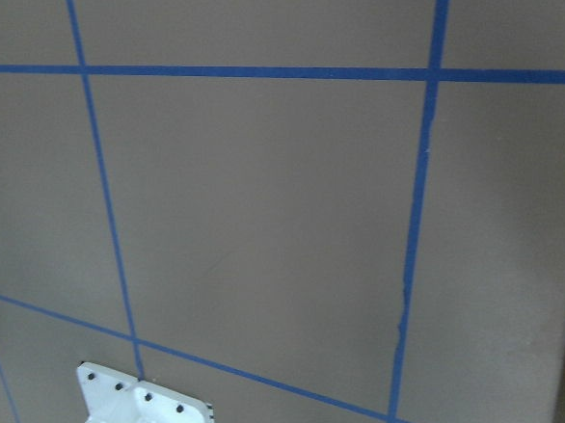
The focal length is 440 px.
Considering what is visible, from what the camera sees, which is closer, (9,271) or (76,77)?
(76,77)

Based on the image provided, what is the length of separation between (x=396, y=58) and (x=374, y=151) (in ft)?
0.27

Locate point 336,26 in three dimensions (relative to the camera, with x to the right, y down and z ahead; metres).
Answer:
(0.047, -0.158, 0.380)

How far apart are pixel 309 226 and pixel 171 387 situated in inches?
15.26

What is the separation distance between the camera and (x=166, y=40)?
456 mm

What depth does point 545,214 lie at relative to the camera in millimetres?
368

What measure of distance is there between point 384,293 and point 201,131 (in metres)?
0.26

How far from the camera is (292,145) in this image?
44.2 cm

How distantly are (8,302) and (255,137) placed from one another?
62.0 centimetres

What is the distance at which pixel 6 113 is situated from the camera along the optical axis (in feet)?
1.99

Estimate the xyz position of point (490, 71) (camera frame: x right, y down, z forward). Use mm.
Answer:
(162, -109, 346)

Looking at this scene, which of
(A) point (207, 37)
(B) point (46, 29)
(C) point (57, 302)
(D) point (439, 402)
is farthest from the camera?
(C) point (57, 302)

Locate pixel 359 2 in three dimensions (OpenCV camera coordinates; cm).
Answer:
(6.3, -17.2, 36.6)

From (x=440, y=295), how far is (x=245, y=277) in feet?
0.73

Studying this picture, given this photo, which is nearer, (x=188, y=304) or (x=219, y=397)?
(x=188, y=304)

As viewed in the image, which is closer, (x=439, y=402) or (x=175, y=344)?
(x=439, y=402)

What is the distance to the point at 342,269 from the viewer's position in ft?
1.55

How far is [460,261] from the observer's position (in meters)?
0.41

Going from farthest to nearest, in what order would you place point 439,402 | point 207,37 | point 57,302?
point 57,302, point 439,402, point 207,37

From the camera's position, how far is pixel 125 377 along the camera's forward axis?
2.342ft

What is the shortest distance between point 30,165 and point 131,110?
0.724 ft

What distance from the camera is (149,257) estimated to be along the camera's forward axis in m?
0.59

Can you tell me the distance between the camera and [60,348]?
2.551ft
